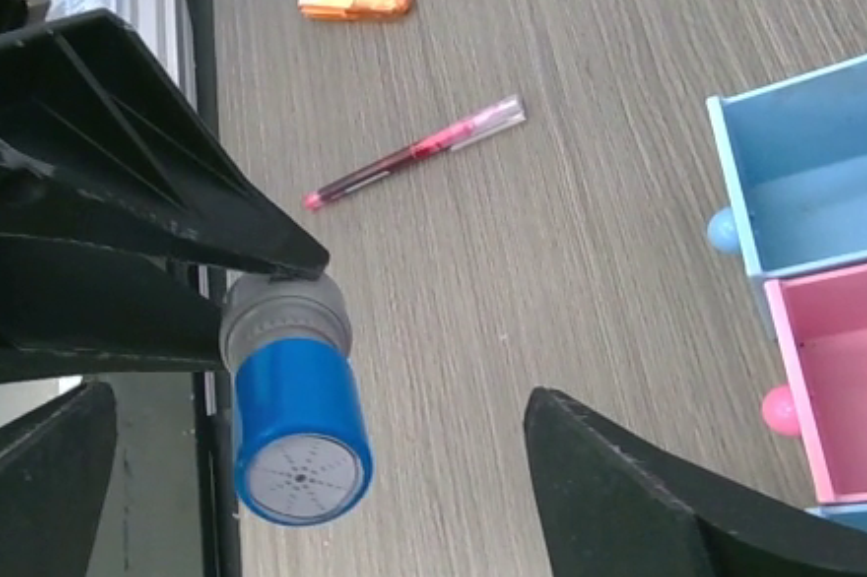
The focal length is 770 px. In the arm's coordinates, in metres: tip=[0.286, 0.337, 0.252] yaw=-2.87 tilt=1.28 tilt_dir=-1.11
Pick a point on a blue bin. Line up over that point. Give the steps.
Blue bin: pixel (838, 156)
Where the gripper would land: (317, 401)
Gap right in the picture: about 0.115 m
Gap up in the picture: about 0.134 m
Picture right, in the arm's axes = (cos(yaw), sin(yaw)) = (cos(-2.87), sin(-2.87)) = (-0.963, -0.268)
Picture up, in the arm's axes = (-sin(yaw), cos(yaw)) = (0.268, -0.963)
Move = gap right * picture right + gap up * picture up = 0.115 * (-0.963, -0.268) + 0.134 * (0.268, -0.963) = (-0.075, -0.160) m
New position = tip + move = (0.286, 0.337) + (-0.075, -0.160) = (0.211, 0.177) m
Length of the move = sqrt((-0.075)^2 + (-0.160)^2) = 0.177 m
Lined up before moving (within 0.02 m)? 0.177 >= 0.02, so no
